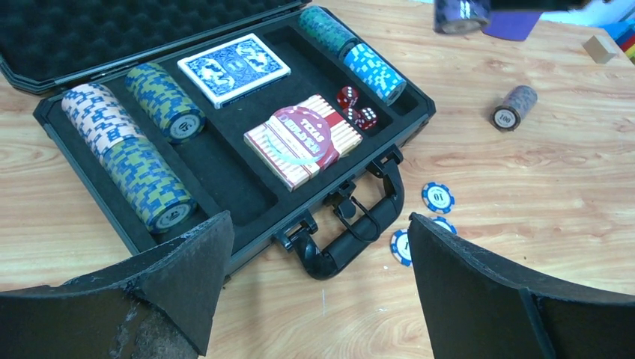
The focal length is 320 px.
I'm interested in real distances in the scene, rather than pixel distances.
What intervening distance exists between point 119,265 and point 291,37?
361 millimetres

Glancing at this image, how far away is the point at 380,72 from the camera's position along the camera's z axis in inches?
13.89

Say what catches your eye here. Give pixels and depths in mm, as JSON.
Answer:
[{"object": "blue card deck", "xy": [234, 67], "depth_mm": 319}, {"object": "red deck", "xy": [303, 140], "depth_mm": 284}, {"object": "black handle", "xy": [359, 232], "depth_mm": 302}]

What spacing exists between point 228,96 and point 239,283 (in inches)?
6.65

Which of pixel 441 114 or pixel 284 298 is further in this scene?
pixel 441 114

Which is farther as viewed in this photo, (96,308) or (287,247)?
(287,247)

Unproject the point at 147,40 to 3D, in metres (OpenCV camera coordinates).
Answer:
(-0.177, -0.143, 0.321)

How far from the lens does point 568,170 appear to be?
0.447m

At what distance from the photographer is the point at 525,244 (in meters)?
0.367

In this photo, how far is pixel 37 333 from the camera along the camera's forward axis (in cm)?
5.0

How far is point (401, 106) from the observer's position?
0.387 metres

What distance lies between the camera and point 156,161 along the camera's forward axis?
0.805 feet

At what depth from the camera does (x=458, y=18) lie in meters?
0.229

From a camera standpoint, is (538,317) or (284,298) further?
(284,298)

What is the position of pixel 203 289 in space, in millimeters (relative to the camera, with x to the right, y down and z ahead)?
(-41, 37, 111)

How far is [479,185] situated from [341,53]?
0.231m

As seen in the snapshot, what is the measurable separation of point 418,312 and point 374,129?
0.621ft

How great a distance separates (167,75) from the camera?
290mm
